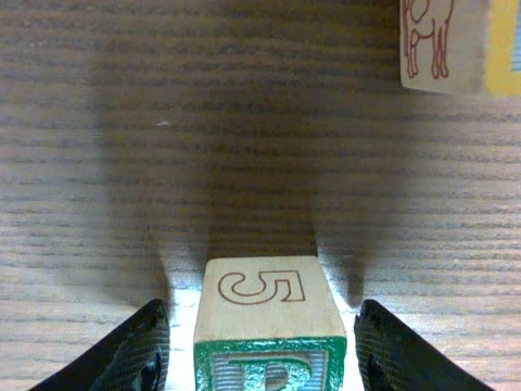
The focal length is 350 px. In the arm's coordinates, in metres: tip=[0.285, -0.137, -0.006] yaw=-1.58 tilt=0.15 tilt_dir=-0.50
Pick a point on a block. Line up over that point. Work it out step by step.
Block: at (270, 336)
Where the gripper would land: (255, 307)
Error right in the image ≈ 0.001 m
Error up in the image ≈ 0.015 m (as if seen from straight overhead; perspective puts the point's pixel below the landing spot)
Image right, in the arm's axes = (cos(yaw), sin(yaw)) = (cos(-1.58), sin(-1.58)) = (-0.009, -1.000)
Image up, in the arm's axes = (-sin(yaw), cos(yaw)) = (1.000, -0.009)
Move = error right × image right + error up × image up = 0.001 × (-0.009, -1.000) + 0.015 × (1.000, -0.009) = (0.015, -0.001) m
New position = tip + move = (0.285, -0.137) + (0.015, -0.001) = (0.300, -0.138) m
Distance to move = √(0.015² + (-0.001)²) = 0.015 m
Lined up already (within 0.02 m)? 0.015 < 0.02, so yes
